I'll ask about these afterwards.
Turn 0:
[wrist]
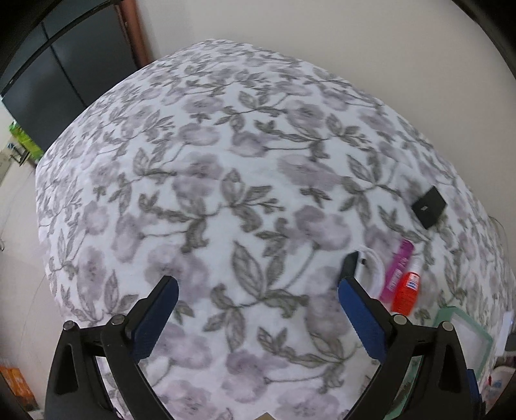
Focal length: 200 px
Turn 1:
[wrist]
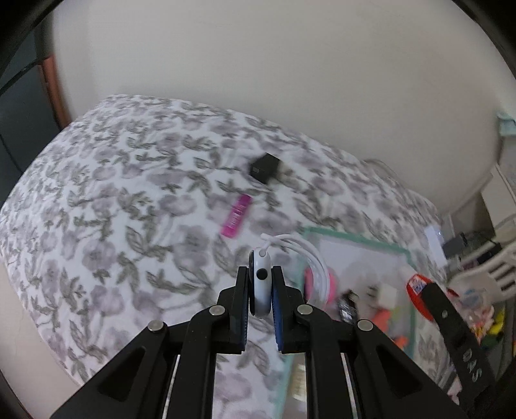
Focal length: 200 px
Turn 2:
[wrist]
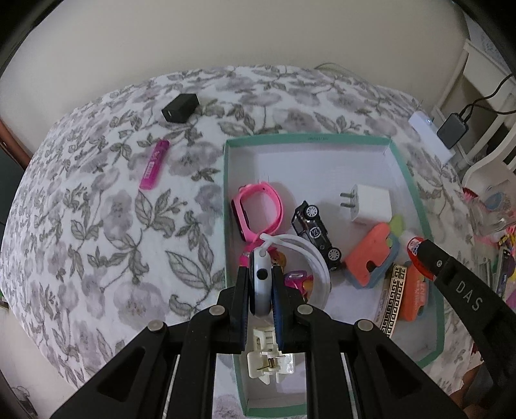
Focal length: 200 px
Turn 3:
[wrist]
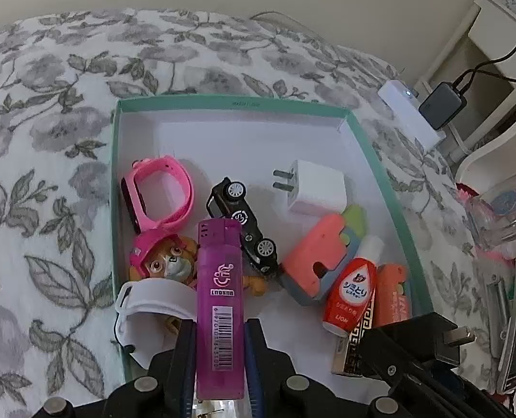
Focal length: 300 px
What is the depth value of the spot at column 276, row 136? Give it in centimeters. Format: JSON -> {"value_cm": 28.7}
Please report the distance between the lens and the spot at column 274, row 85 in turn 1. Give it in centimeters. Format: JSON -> {"value_cm": 43.2}
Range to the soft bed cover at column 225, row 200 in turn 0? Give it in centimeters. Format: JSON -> {"value_cm": 22.4}
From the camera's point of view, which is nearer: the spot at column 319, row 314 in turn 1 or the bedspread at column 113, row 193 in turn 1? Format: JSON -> {"value": "spot at column 319, row 314 in turn 1"}
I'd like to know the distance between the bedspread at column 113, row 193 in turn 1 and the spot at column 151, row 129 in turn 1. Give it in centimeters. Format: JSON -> {"value_cm": 21.4}
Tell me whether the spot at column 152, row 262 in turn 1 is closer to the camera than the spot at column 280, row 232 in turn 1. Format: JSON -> {"value": true}
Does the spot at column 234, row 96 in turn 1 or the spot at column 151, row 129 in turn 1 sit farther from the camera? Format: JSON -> {"value": "spot at column 234, row 96 in turn 1"}
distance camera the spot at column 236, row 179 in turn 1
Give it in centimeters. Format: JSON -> {"value_cm": 36.7}
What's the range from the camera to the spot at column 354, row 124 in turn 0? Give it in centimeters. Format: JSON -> {"value_cm": 27.3}
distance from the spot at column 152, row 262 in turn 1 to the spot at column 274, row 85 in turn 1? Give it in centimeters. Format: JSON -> {"value_cm": 49.4}
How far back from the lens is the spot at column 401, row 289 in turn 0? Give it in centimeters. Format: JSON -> {"value_cm": 17.3}
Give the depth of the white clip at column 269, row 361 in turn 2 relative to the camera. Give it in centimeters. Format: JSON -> {"value_cm": 12.5}
